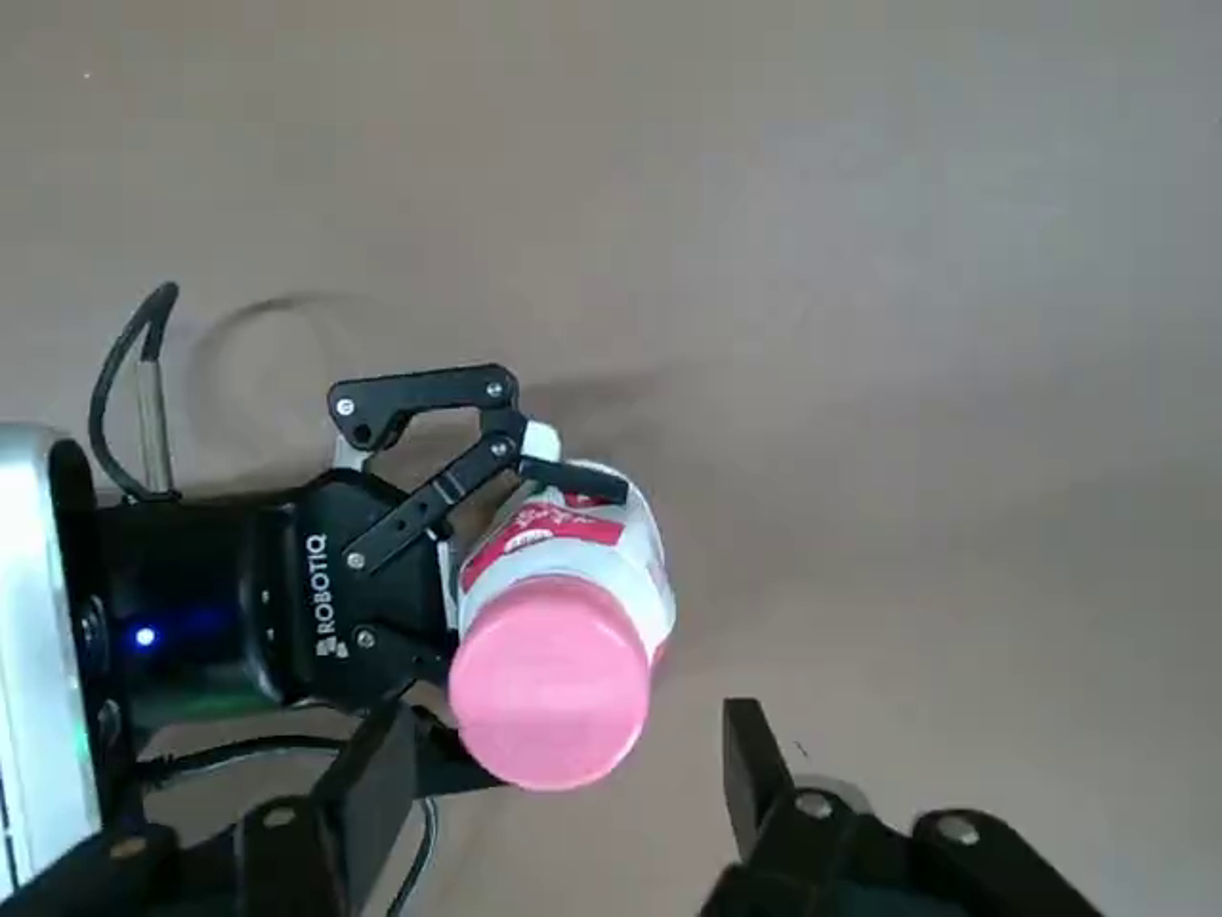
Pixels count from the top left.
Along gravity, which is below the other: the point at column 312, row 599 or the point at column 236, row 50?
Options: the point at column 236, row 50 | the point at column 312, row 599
the point at column 236, row 50
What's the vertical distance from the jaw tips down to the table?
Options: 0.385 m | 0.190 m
0.190 m
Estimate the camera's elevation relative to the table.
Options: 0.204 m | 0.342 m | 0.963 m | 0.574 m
0.342 m
